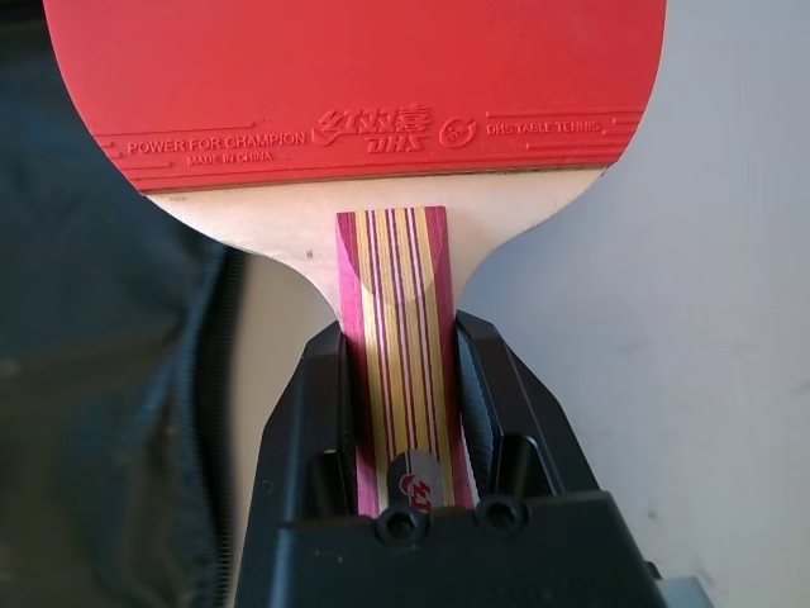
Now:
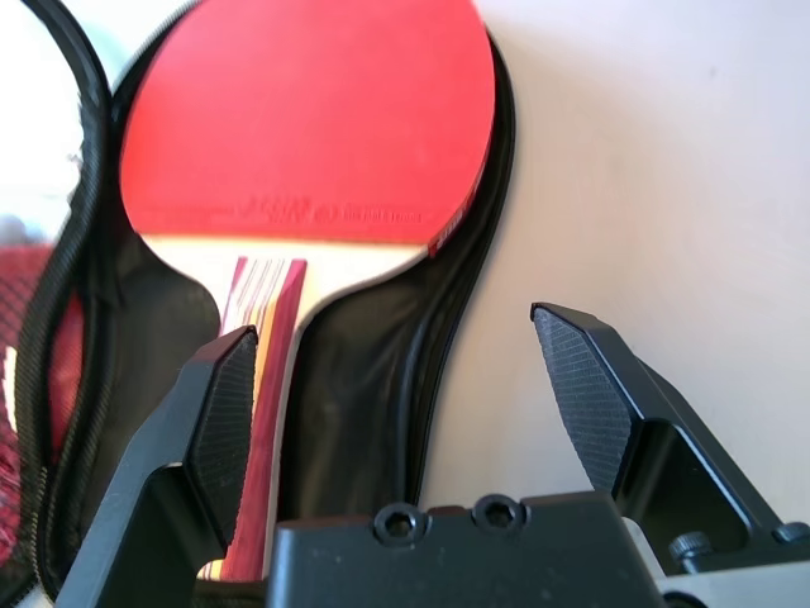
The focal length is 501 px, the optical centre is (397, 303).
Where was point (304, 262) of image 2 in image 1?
moved
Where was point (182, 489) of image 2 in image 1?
on the gripper
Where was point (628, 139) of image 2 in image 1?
hidden
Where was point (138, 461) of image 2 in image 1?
on the gripper
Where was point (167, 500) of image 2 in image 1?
on the gripper
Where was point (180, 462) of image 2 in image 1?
on the gripper
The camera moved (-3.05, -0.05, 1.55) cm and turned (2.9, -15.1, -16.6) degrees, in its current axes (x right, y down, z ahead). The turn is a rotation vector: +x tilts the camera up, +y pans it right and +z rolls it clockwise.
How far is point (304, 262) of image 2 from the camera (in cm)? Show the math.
In image 1: it moved, so can't triangulate
Estimated depth ≈ 17.8 cm
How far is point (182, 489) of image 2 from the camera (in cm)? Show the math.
In image 1: it moves with the camera, so can't triangulate
Estimated depth ≈ 7.7 cm
